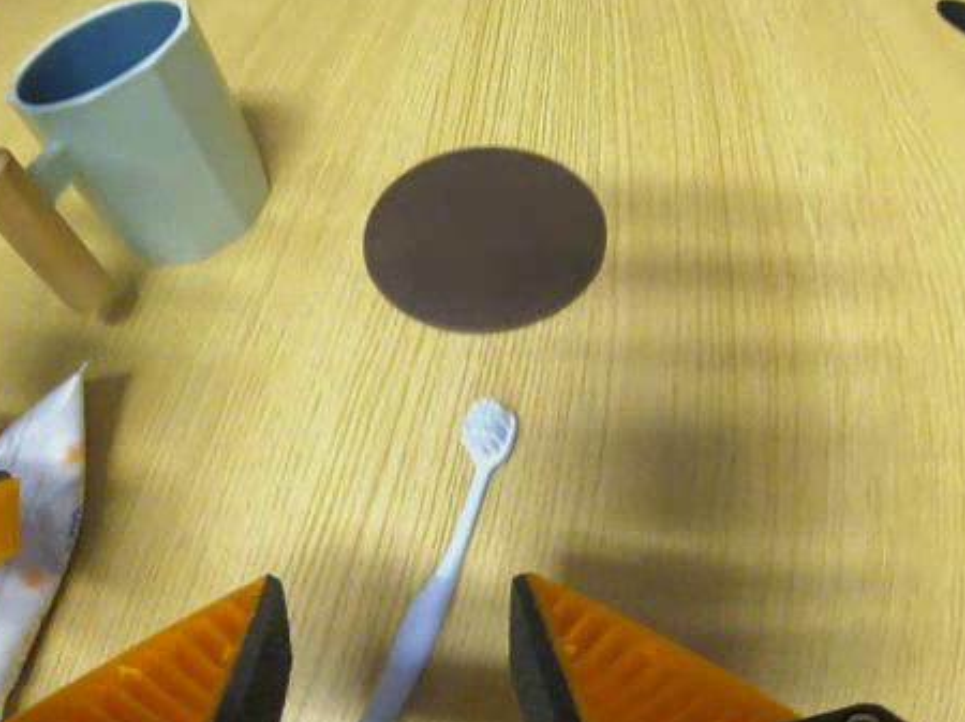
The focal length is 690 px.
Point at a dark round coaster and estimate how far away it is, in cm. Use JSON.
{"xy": [481, 234], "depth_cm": 26.9}
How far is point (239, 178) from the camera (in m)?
0.27
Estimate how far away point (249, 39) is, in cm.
38.9
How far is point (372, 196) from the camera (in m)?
0.29
